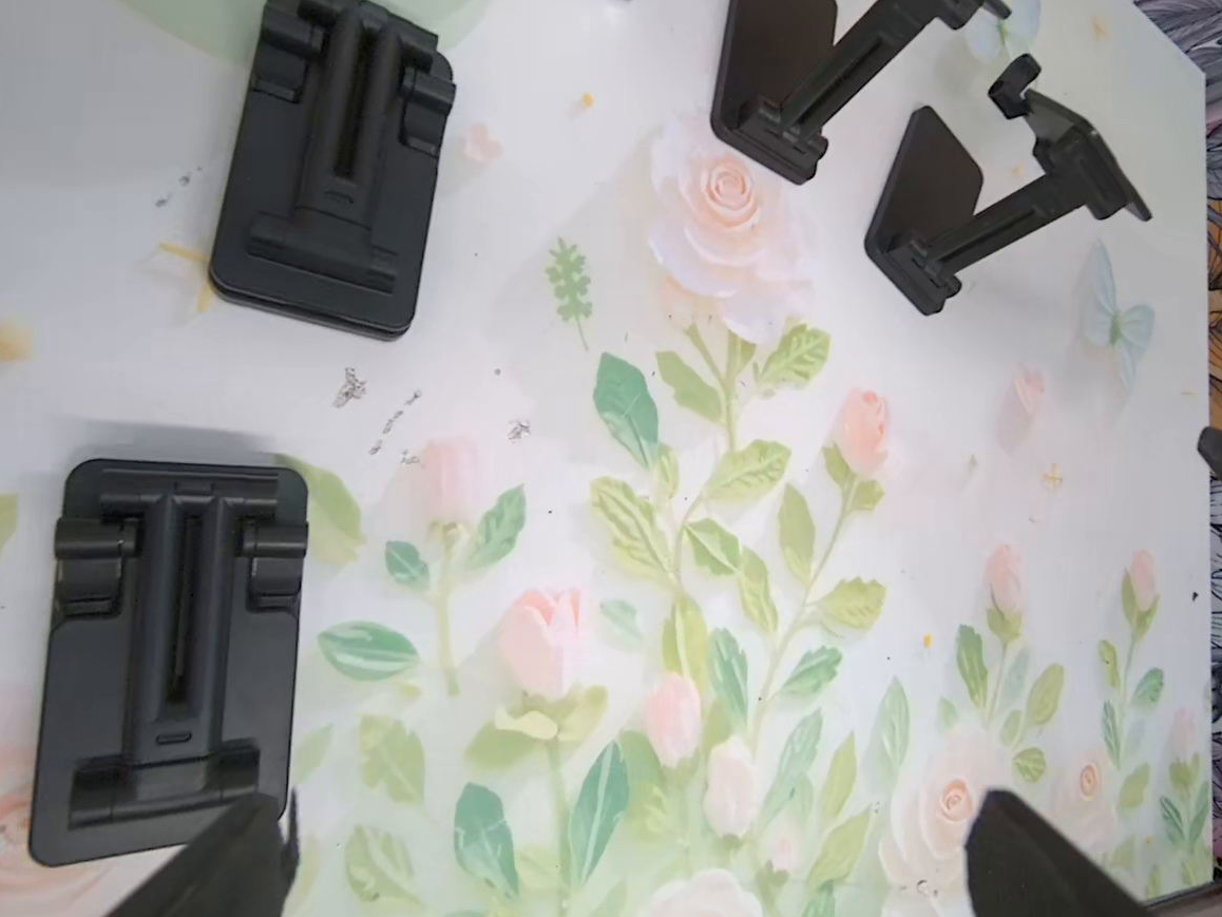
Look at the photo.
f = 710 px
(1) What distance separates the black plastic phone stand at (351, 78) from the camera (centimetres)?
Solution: 26.0
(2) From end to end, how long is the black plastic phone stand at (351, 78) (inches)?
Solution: 4.4
